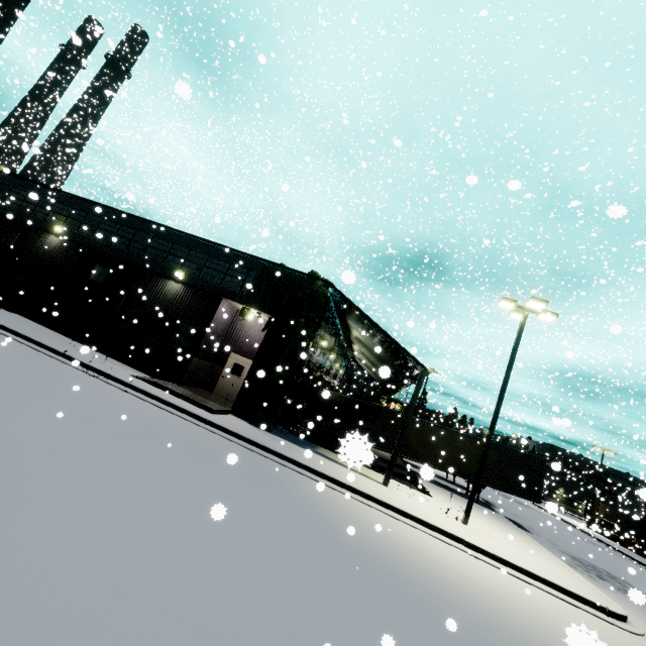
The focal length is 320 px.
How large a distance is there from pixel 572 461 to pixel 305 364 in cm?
7312

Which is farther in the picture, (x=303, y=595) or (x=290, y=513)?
(x=290, y=513)

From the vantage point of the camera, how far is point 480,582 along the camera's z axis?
8359 millimetres

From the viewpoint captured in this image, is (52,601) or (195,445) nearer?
(52,601)

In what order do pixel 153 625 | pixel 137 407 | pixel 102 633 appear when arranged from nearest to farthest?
pixel 102 633 < pixel 153 625 < pixel 137 407

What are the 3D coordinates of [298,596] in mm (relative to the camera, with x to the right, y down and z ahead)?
(-368, 4061, 4805)

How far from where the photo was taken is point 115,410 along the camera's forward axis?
981 centimetres

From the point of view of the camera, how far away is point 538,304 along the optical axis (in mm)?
13969

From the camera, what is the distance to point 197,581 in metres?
4.24

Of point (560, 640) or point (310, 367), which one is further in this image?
point (310, 367)

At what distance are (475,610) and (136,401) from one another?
1166 cm

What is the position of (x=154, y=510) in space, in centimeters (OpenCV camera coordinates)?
(-284, 316, 546)

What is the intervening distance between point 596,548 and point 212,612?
114 ft

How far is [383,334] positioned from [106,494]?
12386 millimetres

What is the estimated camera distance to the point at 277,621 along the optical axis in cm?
415

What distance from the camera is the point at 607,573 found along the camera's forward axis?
16953 mm

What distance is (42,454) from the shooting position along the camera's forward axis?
18.7 feet

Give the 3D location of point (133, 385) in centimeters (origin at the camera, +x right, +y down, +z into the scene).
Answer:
(-758, 248, 1293)

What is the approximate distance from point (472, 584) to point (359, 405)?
48.7 feet

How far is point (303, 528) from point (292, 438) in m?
8.88

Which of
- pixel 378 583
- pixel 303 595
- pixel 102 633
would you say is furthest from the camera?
pixel 378 583

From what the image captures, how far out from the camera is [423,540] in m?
9.79

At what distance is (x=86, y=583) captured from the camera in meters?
3.52
